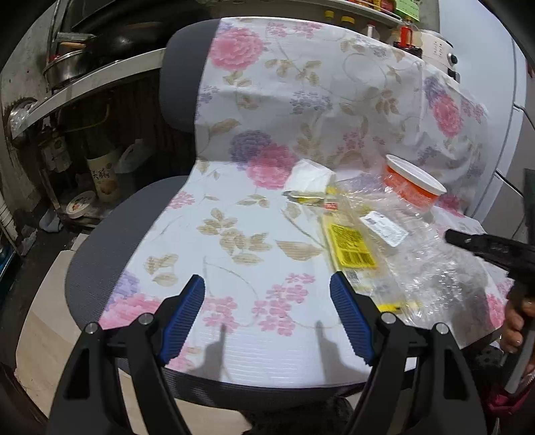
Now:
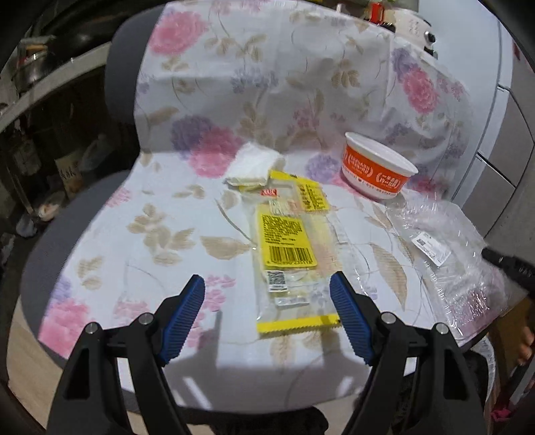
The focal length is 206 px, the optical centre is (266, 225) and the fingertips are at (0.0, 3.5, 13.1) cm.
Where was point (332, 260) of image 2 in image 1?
[388, 264]
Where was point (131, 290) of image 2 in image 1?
[214, 286]
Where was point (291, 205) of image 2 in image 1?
[350, 217]
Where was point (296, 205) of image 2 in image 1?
[354, 217]
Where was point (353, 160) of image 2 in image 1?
[393, 180]
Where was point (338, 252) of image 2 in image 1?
[391, 257]
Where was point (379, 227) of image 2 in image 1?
[417, 238]
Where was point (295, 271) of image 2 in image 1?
[362, 270]
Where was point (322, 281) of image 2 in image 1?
[382, 279]
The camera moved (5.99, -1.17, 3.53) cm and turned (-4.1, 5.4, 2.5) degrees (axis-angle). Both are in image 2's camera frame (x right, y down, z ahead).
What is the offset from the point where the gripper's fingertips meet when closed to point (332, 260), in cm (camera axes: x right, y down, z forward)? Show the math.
Same point in image 1: (388, 264)
Lens distortion: too large to triangulate
Estimated depth ≈ 19.9 cm
Right of the camera ≈ 6.6 cm
Down from the camera ≈ 3.6 cm
Offset = (right, down, depth) - fingertips = (6.6, 3.6, 19.9) - (0.0, 3.5, 13.1) = (6.6, 0.1, 6.8) cm
Is that point where the fingertips would close? no
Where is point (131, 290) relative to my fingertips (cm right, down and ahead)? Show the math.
Same point in image 1: (214, 286)
Lens distortion: too large to triangulate
Estimated depth ≈ 15.7 cm
Right of the camera ≈ -12.7 cm
Down from the camera ≈ 6.1 cm
Offset = (right, down, depth) - fingertips = (-12.7, 6.1, 15.7) - (0.0, 3.5, 13.1) = (-12.7, 2.6, 2.6) cm
Is that point where the fingertips would close? no
